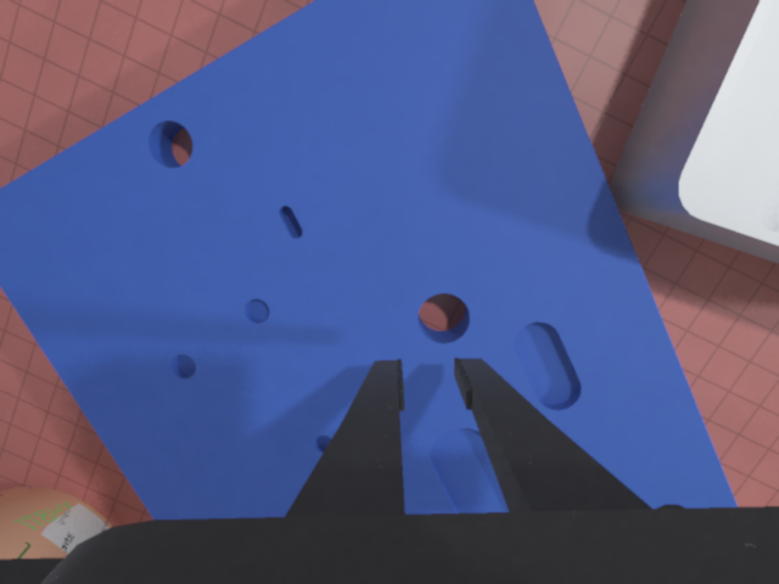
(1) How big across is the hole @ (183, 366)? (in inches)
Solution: 0.4 in
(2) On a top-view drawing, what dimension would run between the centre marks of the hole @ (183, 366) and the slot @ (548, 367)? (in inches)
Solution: 4.9 in
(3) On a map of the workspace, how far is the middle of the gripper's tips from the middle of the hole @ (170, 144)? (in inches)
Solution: 4.1 in
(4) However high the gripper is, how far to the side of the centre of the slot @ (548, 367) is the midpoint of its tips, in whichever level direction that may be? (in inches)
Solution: 1.6 in
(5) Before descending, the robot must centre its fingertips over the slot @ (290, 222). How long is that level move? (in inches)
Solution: 2.3 in
